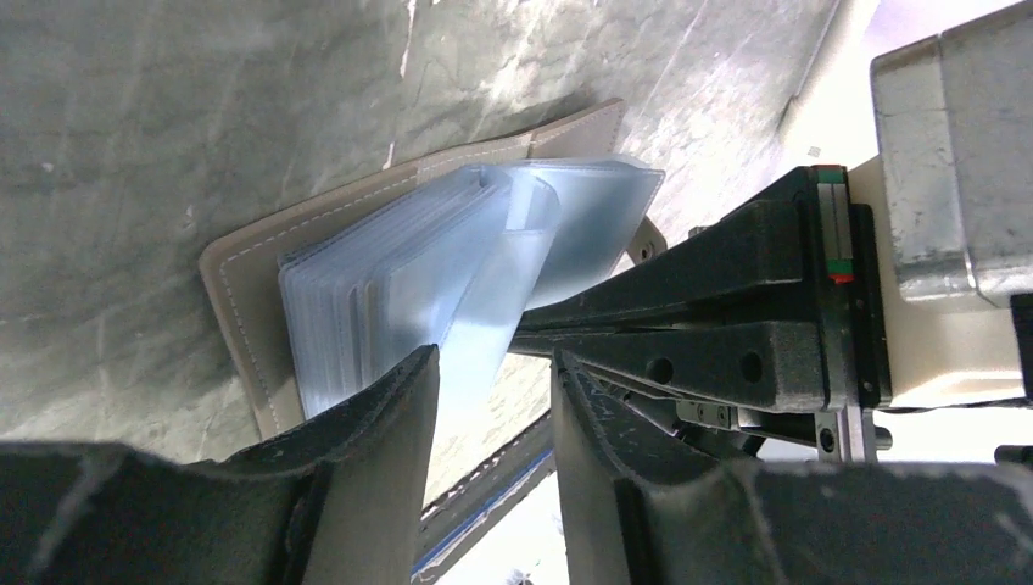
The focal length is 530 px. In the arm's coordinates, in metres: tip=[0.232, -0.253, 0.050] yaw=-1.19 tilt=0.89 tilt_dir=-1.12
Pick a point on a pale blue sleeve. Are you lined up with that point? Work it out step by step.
Pale blue sleeve: pixel (487, 317)
Going straight down, the gripper lands at: (457, 332)
Error right in the picture ~ 0.011 m
Error up in the picture ~ -0.002 m
Picture right, in the arm's axes = (cos(yaw), sin(yaw)) = (cos(-1.19), sin(-1.19)) = (0.372, -0.928)
Picture up, in the arm's axes = (-sin(yaw), cos(yaw)) = (0.928, 0.372)
Move = error right * picture right + error up * picture up = 0.011 * (0.372, -0.928) + (-0.002) * (0.928, 0.372) = (0.002, -0.011) m
New position = tip + move = (0.232, -0.253) + (0.002, -0.011) = (0.234, -0.264) m
Length of the move = sqrt(0.002**2 + (-0.011)**2) = 0.011 m
Lined up (within 0.02 m)? 0.011 < 0.02, so yes
